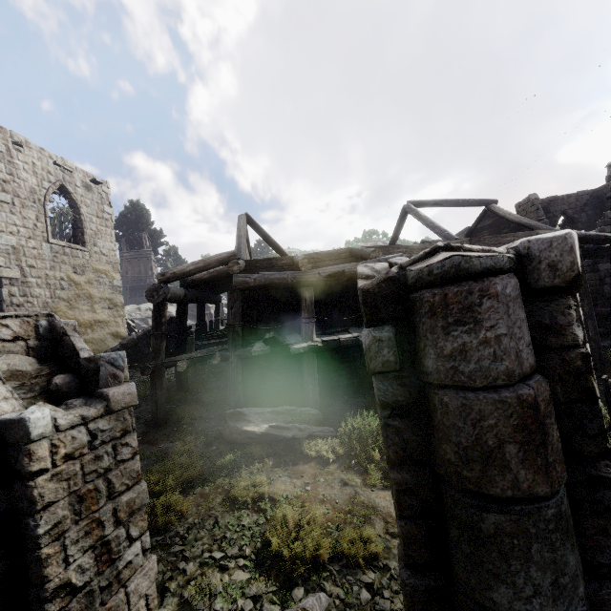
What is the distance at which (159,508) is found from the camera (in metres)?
5.52

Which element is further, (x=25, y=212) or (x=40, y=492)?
(x=25, y=212)

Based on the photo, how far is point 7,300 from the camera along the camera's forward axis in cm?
1143

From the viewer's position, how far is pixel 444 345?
1810mm

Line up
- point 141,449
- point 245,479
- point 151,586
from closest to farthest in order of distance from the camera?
point 151,586 < point 245,479 < point 141,449

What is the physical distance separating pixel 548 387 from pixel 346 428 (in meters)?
6.98

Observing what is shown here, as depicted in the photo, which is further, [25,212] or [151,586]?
[25,212]

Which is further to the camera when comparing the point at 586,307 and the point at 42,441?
the point at 586,307

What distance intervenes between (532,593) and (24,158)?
19117mm

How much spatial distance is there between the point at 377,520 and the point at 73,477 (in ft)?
15.6

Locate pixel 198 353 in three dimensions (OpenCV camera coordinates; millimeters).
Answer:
(-3214, 1443, 9141)

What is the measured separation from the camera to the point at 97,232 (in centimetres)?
1627

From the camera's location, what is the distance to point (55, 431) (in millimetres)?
3199

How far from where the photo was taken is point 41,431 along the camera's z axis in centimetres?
304

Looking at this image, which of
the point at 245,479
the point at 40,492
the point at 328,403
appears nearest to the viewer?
the point at 40,492

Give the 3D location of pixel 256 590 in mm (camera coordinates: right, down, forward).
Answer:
(-669, 3877, 4156)

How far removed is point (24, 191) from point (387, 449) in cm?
1731

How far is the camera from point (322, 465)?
706 centimetres

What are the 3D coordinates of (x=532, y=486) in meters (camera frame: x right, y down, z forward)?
(1.20, 0.96, 1.61)

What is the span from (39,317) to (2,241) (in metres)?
11.1

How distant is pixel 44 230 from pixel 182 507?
13.9m

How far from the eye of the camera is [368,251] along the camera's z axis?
996cm

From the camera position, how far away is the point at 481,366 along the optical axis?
169 cm
